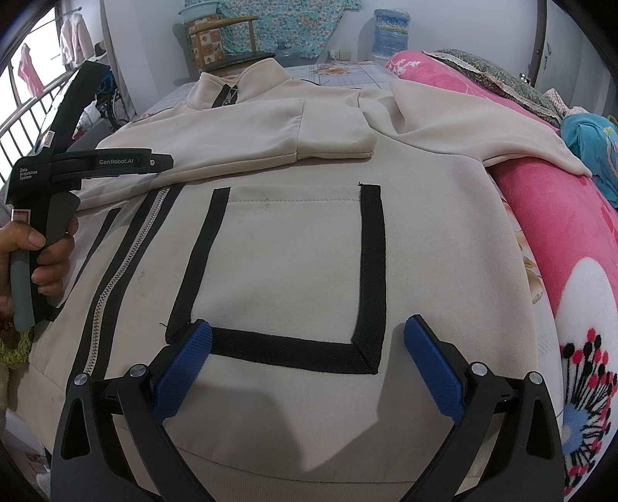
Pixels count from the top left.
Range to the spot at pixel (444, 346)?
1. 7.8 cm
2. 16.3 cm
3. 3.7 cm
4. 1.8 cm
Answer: 1
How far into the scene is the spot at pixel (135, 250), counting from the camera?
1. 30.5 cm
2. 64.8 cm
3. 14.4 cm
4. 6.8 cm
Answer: 3
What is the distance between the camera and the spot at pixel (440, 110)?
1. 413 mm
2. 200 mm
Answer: 2
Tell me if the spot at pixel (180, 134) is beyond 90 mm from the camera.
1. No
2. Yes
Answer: 2
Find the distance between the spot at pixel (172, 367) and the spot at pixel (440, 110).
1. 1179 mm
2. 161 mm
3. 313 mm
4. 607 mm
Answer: 3
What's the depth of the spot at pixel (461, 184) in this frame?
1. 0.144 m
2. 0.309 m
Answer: 1
